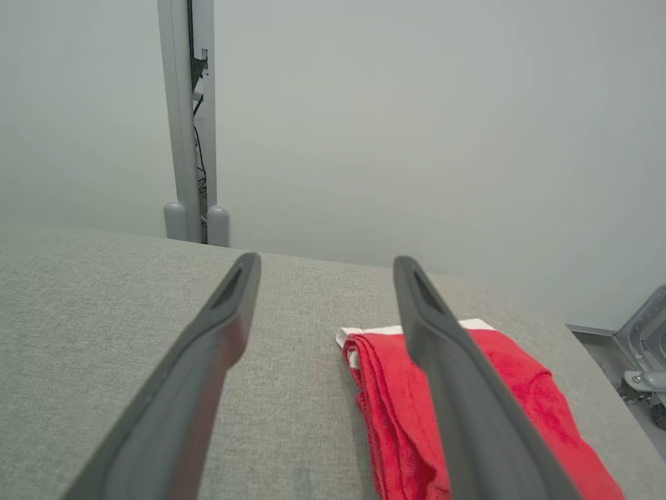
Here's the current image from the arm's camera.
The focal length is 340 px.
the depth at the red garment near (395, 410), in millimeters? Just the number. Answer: 183
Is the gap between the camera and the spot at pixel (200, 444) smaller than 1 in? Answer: No
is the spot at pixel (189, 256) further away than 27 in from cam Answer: No
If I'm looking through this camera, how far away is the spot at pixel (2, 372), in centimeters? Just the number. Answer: 20.3
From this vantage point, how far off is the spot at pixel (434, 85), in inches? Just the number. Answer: 20.0
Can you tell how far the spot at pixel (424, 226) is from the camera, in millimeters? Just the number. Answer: 651
